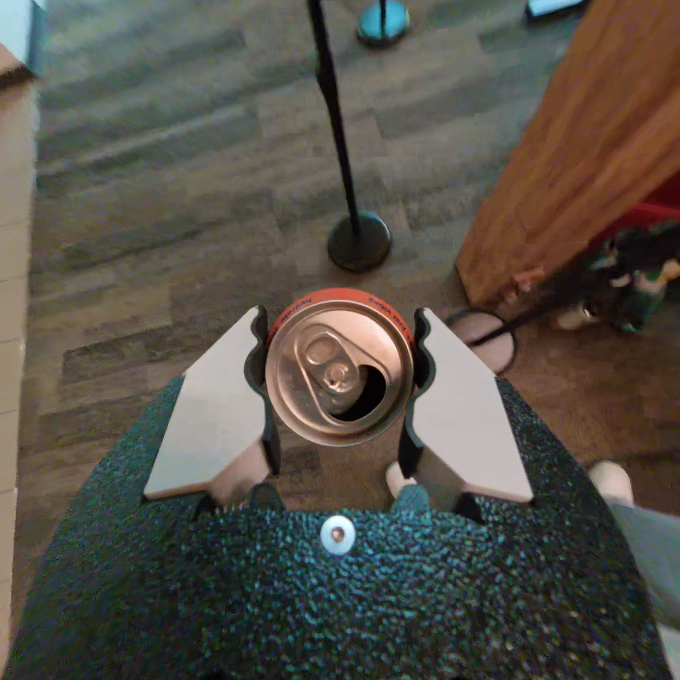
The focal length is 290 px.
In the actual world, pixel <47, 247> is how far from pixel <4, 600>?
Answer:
My estimate is 1411 mm.
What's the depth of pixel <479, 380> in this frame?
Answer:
Its depth is about 90 mm.
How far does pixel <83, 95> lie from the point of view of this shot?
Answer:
Depth: 1527 mm.
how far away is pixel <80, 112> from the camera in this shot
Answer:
1502 mm from the camera.
